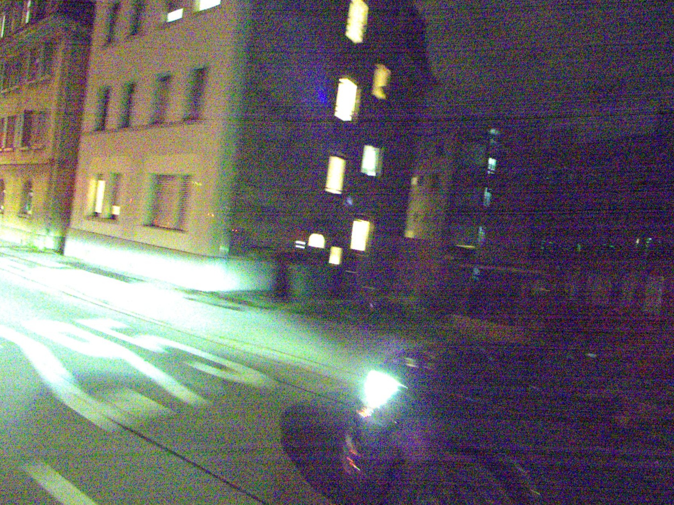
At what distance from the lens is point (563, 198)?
172 feet

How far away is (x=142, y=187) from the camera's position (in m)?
13.9

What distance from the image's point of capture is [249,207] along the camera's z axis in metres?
12.4

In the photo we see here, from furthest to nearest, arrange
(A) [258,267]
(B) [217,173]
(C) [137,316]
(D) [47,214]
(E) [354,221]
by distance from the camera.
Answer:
(D) [47,214]
(E) [354,221]
(A) [258,267]
(B) [217,173]
(C) [137,316]

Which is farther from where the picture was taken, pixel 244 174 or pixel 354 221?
pixel 354 221

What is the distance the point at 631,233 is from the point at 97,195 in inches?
1982

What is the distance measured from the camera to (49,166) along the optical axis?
18941mm

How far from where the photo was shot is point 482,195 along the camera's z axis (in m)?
34.2

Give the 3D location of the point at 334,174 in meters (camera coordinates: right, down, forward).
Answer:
(-0.10, -3.05, 16.98)

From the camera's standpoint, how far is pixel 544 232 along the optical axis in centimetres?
5374

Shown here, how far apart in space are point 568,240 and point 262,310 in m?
52.1

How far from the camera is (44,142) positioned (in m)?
19.5

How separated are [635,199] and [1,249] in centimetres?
5414

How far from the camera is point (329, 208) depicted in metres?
15.3

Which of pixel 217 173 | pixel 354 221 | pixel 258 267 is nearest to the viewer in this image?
pixel 217 173

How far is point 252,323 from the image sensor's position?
26.1 ft

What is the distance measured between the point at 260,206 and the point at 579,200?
49.4 meters

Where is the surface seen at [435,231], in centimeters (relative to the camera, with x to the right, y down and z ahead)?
(858, -178, 3605)

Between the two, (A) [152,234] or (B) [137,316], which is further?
(A) [152,234]

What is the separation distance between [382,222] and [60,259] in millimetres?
12615

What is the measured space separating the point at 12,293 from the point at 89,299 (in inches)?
52.3

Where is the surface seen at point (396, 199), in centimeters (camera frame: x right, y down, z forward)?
(272, -234, 1904)

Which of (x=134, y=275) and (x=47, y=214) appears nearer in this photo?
(x=134, y=275)
